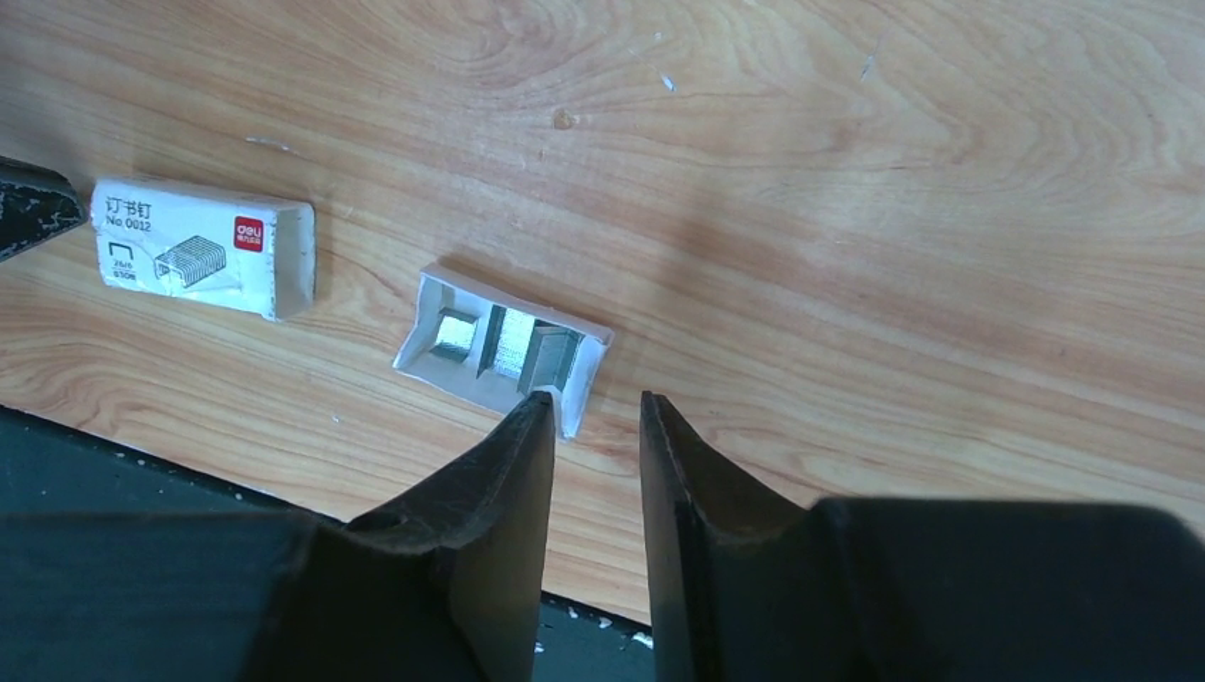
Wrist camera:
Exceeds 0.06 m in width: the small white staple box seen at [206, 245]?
No.
